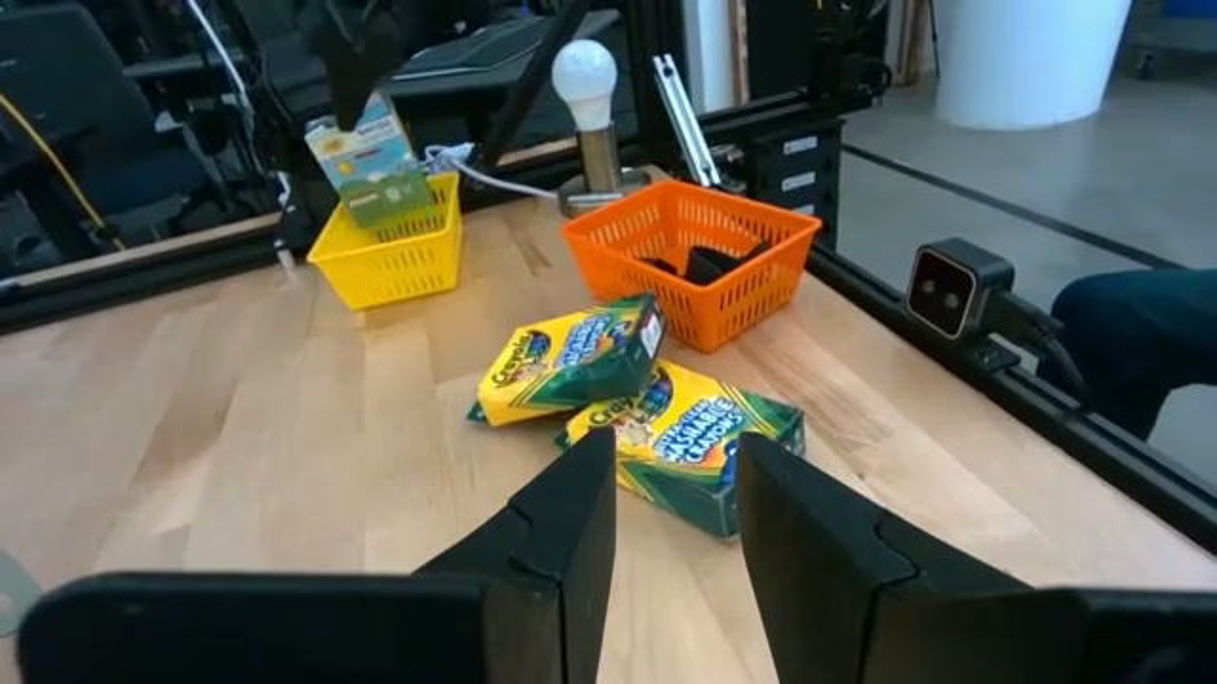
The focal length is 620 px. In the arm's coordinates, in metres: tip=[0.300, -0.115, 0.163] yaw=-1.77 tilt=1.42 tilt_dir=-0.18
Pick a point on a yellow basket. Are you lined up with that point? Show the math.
Yellow basket: at (386, 266)
Going straight down, the gripper lands: below the picture
Offset right in the picture ≈ -0.206 m
Offset up in the picture ≈ 0.375 m
Picture right, in the arm's axes = (cos(yaw), sin(yaw)) = (cos(-1.77), sin(-1.77)) = (-0.198, -0.980)
Picture up, in the arm's axes = (-sin(yaw), cos(yaw)) = (0.980, -0.198)
Move = offset right × picture right + offset up × picture up = -0.206 × (-0.198, -0.980) + 0.375 × (0.980, -0.198) = (0.408, 0.128) m
Goal = tip + move = (0.300, -0.115) + (0.408, 0.128) = (0.708, 0.013) m
Distance to move = √(0.408² + 0.128²) = 0.428 m
Lined up (within 0.02 m)? 0.428 ≥ 0.02, so no
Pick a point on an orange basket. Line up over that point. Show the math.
Orange basket: at (677, 217)
Going straight down, the gripper lands: below the picture
Offset right in the picture ≈ 0.029 m
Offset up in the picture ≈ 0.400 m
Picture right, in the arm's axes = (cos(yaw), sin(yaw)) = (cos(-1.77), sin(-1.77)) = (-0.198, -0.980)
Picture up, in the arm's axes = (-sin(yaw), cos(yaw)) = (0.980, -0.198)
Move = offset right × picture right + offset up × picture up = 0.029 × (-0.198, -0.980) + 0.400 × (0.980, -0.198) = (0.386, -0.108) m
Goal = tip + move = (0.300, -0.115) + (0.386, -0.108) = (0.686, -0.223) m
Distance to move = √(0.386² + (-0.108)²) = 0.401 m
Lined up already (within 0.02 m)? 0.401 ≥ 0.02, so no
